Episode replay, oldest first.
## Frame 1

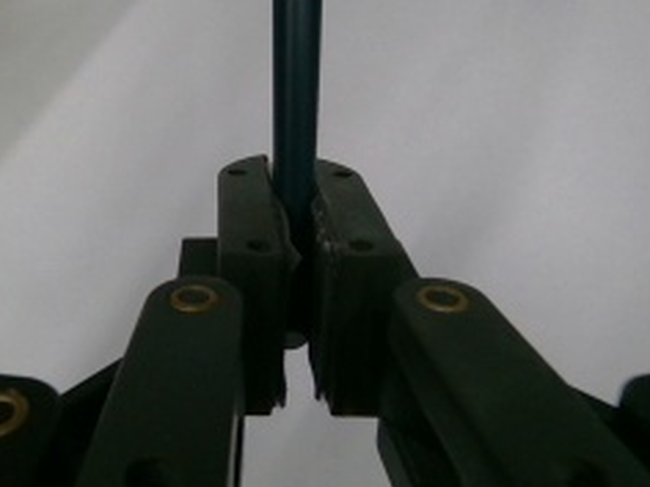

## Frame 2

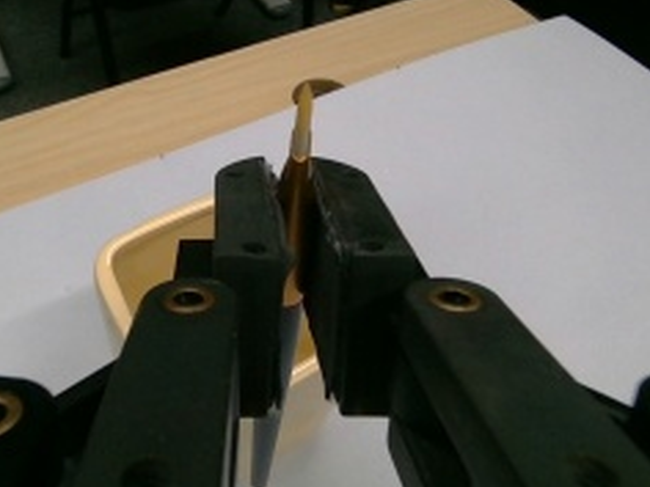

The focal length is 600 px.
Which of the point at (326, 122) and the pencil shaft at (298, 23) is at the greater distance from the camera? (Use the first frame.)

the point at (326, 122)

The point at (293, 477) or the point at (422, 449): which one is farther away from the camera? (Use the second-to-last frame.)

the point at (293, 477)

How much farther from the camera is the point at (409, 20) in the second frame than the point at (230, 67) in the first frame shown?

39.2 centimeters

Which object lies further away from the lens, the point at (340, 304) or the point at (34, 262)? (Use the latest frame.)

the point at (34, 262)

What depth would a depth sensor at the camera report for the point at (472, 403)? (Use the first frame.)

approximately 6.2 centimeters

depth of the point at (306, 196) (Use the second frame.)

approximately 10.8 centimeters

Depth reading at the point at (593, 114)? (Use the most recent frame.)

approximately 48.3 centimeters

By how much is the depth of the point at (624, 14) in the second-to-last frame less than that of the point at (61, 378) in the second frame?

12.0 centimeters

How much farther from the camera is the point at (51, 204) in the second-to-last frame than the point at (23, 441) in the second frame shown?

10.4 centimeters

